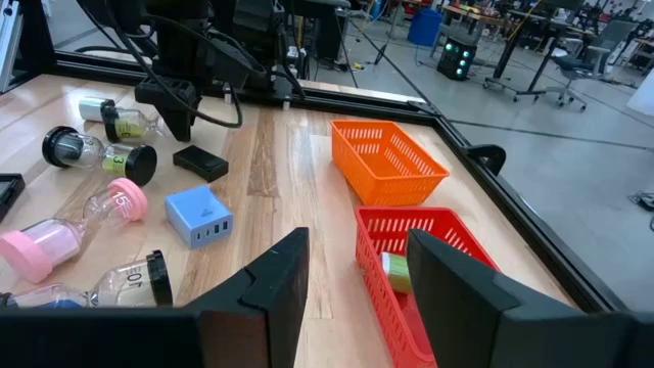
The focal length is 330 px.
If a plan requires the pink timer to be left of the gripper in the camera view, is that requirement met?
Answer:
yes
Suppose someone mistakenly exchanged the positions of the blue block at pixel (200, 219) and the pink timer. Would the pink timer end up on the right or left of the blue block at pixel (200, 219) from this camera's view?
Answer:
right
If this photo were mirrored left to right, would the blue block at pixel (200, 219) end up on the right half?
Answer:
yes
